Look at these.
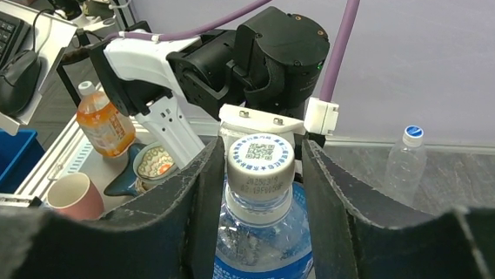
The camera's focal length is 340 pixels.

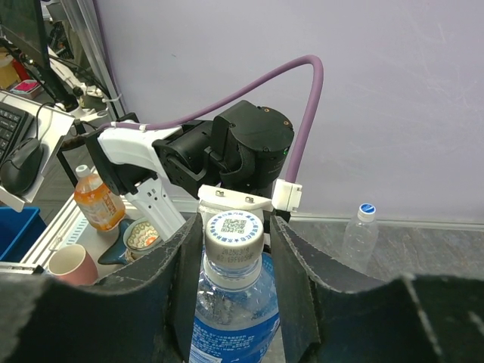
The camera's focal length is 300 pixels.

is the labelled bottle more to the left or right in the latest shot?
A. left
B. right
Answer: B
